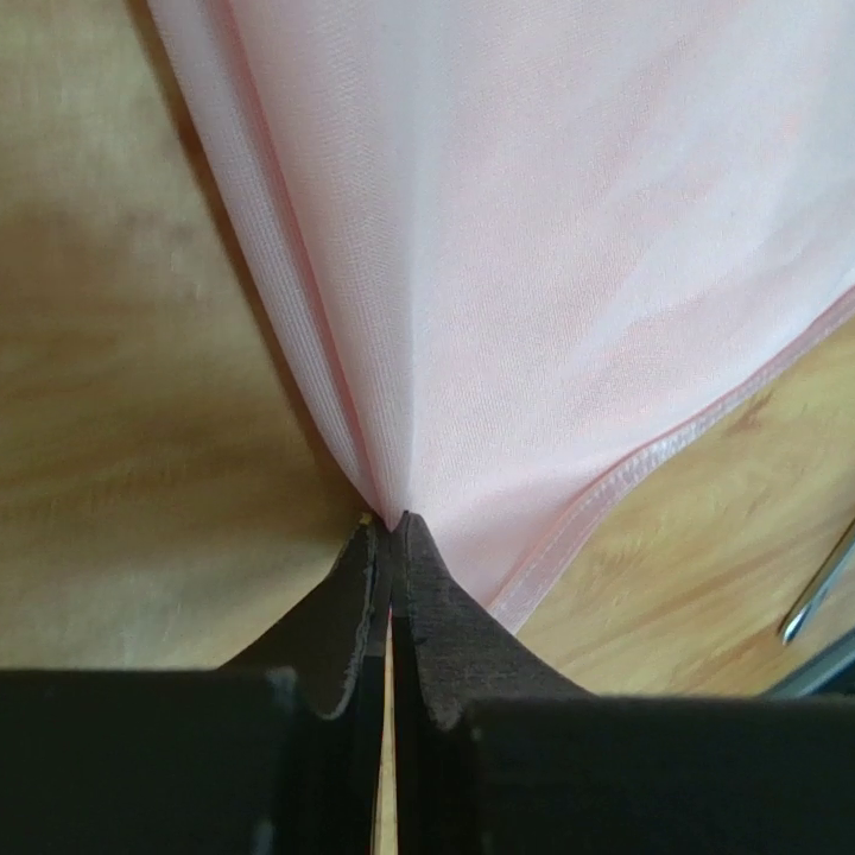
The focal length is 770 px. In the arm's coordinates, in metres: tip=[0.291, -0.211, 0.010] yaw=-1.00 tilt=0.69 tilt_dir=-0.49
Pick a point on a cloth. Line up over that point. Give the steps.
Cloth: at (576, 200)
Going straight down, the gripper lands at: (376, 520)
Error right in the picture: about 0.042 m
Error up in the picture: about 0.058 m
Picture right, in the arm's axes = (cos(yaw), sin(yaw)) = (cos(-1.00), sin(-1.00)) = (0.540, -0.841)
Picture up, in the arm's axes = (-sin(yaw), cos(yaw)) = (0.841, 0.540)
Move = error right * picture right + error up * picture up = 0.042 * (0.540, -0.841) + 0.058 * (0.841, 0.540) = (0.071, -0.004) m
Target = tip + move = (0.291, -0.211) + (0.071, -0.004) = (0.362, -0.215) m
Distance to move = sqrt(0.071^2 + (-0.004)^2) = 0.071 m
Lined up to begin with (within 0.02 m)? 0.071 >= 0.02, so no
